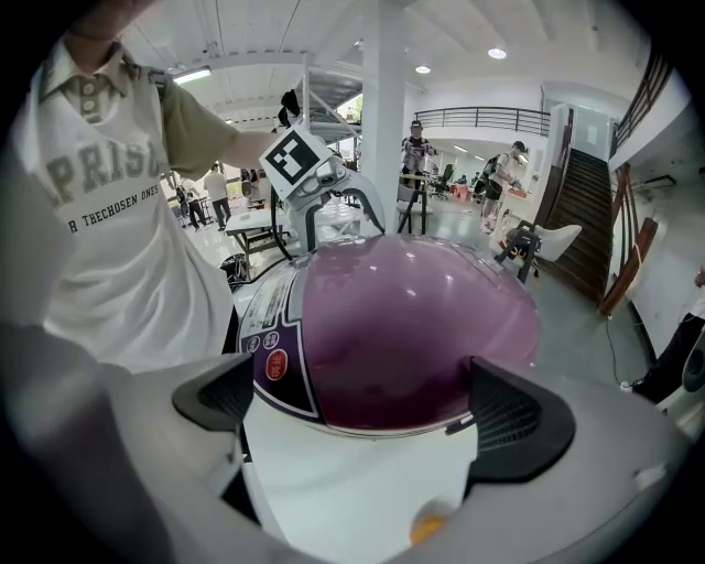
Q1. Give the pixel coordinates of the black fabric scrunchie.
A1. There isn't a black fabric scrunchie in this view.

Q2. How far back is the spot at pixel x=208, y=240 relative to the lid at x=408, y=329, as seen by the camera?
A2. Subtracting the depth of the lid at x=408, y=329 from that of the spot at pixel x=208, y=240 gives 273.4cm.

